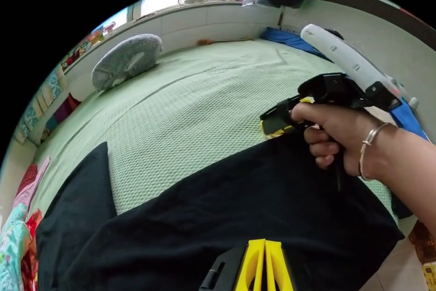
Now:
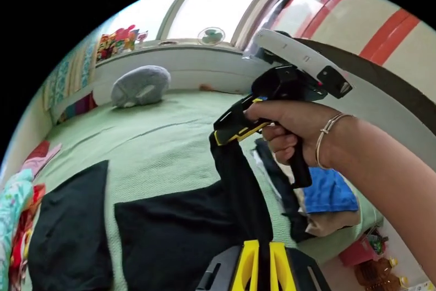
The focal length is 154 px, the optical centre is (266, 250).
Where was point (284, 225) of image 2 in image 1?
[384, 194]
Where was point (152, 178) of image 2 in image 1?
[180, 145]
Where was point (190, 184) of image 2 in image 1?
[247, 143]
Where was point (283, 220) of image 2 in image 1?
[381, 187]
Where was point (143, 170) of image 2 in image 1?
[161, 137]
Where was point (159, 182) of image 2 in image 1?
[195, 148]
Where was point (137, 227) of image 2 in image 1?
[185, 234]
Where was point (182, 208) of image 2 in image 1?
[253, 183]
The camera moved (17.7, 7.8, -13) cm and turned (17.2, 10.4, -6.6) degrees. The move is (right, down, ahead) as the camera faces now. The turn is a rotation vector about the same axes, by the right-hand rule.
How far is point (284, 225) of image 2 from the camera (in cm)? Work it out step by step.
Match in image 1: (384, 194)
Lens distortion: too large to triangulate
Estimated depth ≈ 49.8 cm
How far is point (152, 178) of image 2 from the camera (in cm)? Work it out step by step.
Match in image 1: (180, 145)
Lens distortion: too large to triangulate
Estimated depth ≈ 39.9 cm
